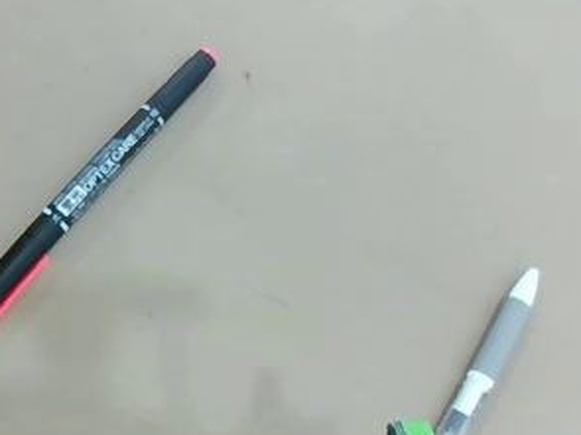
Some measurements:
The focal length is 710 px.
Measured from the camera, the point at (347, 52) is 29 cm away.
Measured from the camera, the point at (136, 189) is 25 cm away.
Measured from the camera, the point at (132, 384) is 24 cm away.
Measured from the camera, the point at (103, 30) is 26 cm away.
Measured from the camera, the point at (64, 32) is 25 cm away.
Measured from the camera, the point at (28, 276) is 23 cm away.
